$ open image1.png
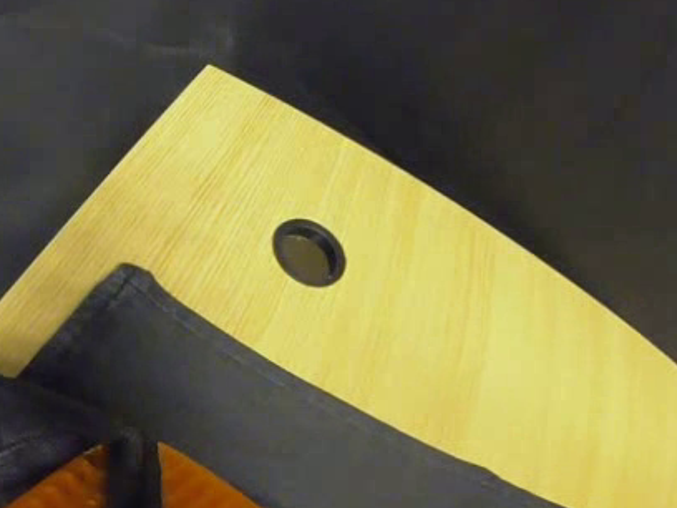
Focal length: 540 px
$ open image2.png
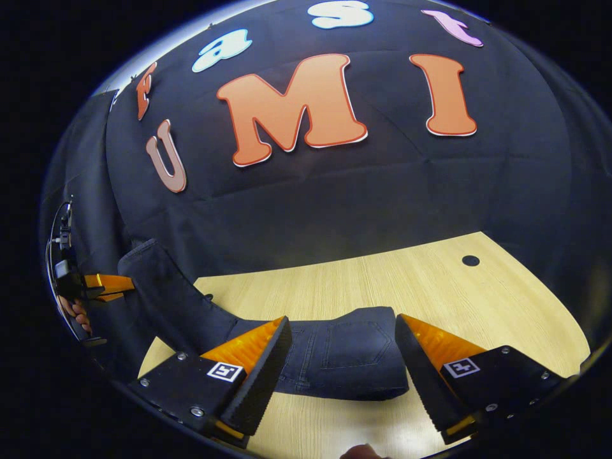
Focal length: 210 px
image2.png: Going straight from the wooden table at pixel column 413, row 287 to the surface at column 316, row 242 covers 314 mm.
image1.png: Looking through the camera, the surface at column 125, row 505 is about 101 mm away.
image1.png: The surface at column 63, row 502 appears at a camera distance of 95 mm.
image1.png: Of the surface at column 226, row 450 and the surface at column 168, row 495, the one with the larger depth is the surface at column 226, row 450.
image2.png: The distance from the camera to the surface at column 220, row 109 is 438 mm.
